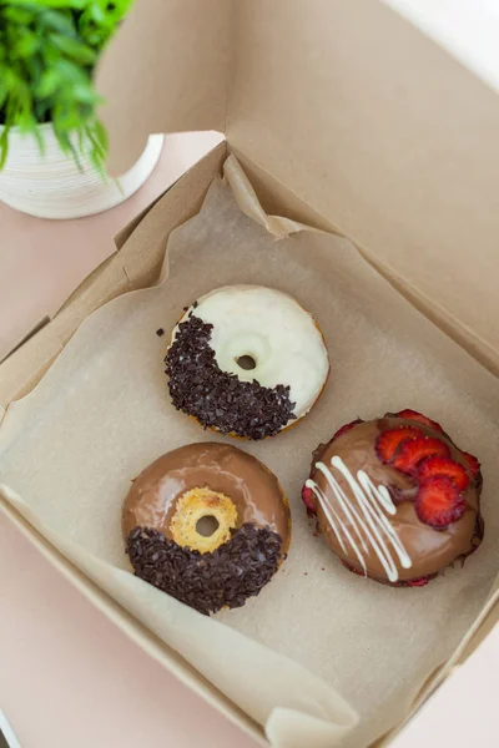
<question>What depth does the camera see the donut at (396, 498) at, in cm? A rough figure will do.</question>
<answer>61 centimeters</answer>
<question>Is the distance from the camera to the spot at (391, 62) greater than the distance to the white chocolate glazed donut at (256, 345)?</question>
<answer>no</answer>
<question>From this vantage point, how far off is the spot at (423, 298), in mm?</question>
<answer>628 millimeters</answer>
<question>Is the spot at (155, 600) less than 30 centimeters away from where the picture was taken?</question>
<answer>no</answer>
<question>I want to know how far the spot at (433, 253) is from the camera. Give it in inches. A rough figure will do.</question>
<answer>24 inches</answer>
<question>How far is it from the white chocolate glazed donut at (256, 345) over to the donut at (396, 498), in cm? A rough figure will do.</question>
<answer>11 centimeters</answer>
